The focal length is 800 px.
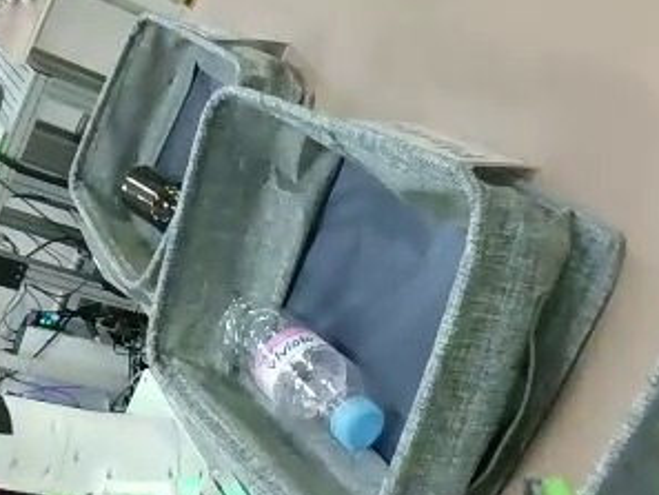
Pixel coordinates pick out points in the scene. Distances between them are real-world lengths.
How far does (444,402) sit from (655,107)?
0.203 metres

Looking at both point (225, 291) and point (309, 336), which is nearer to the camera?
point (309, 336)

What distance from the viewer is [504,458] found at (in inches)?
16.44

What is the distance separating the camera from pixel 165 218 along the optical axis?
2.529 feet

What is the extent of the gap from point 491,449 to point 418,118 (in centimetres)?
26.0

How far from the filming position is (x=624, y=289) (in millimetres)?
401

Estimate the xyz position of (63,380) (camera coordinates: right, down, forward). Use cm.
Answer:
(-84.2, 42.0, 241.5)

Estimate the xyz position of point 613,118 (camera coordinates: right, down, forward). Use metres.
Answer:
(0.163, -0.074, 0.436)

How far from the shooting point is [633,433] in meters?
0.288

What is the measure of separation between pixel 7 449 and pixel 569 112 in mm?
690

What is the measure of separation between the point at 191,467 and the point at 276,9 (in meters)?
0.528

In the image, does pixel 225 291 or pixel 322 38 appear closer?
pixel 225 291

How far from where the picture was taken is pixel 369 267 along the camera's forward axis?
21.90 inches

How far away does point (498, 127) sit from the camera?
505mm

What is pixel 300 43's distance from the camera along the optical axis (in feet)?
2.380

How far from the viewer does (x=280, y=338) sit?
21.17 inches

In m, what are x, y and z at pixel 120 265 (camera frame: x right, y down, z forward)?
(-0.194, 0.016, 0.729)

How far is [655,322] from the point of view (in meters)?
0.382

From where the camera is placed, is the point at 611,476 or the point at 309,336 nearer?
the point at 611,476

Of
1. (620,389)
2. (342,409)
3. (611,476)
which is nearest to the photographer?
(611,476)

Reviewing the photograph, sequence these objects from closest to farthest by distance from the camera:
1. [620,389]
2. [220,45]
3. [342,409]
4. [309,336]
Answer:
[620,389]
[342,409]
[309,336]
[220,45]

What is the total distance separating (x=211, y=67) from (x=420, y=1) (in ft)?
0.965

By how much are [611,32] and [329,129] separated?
0.182 m
